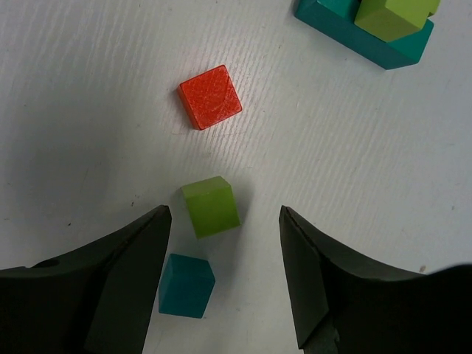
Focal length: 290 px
Operator: To bring the lime cube @ (212, 206) to the stacked blocks, is the motion to the right or to the left in the image?
Robot: Right.
Operator: To get to the stacked blocks in this view, which way must the teal cube @ (186, 285) slide, left or right?
Robot: Right.
Operator: In the wrist camera image, does the stacked blocks need to be moved right or left to be at the red cube @ (211, 96)?
Robot: Left.
Operator: The stacked blocks is the goal: which vertical direction on screen gets the lime cube @ (212, 206) there?
Robot: Up.
Operator: Down or up in the picture: which way must the stacked blocks go to end up at the red cube @ (211, 96)?
Robot: Down.
